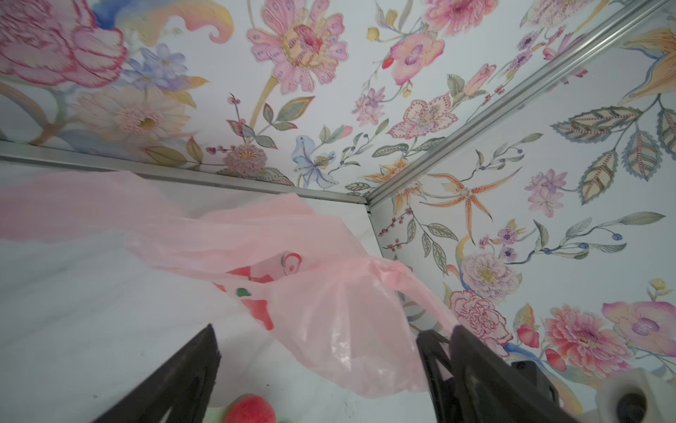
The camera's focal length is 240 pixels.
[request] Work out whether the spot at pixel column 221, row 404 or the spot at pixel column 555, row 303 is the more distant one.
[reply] The spot at pixel column 555, row 303
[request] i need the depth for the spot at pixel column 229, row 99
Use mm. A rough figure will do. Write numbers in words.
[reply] Three hundred ninety-five millimetres
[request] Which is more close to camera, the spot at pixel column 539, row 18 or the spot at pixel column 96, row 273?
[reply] The spot at pixel column 96, row 273
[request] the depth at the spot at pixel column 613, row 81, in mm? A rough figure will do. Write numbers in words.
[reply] Four hundred sixty-five millimetres
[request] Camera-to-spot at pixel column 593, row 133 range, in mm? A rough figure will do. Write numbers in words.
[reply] Four hundred eighty millimetres
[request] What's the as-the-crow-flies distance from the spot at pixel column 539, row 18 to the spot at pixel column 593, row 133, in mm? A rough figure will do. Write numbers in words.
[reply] Two hundred forty-four millimetres
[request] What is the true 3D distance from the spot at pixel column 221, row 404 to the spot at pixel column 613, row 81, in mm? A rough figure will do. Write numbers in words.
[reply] Eight hundred seventy-two millimetres
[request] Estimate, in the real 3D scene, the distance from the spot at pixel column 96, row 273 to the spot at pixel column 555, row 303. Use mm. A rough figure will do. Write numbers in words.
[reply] Eight hundred sixteen millimetres
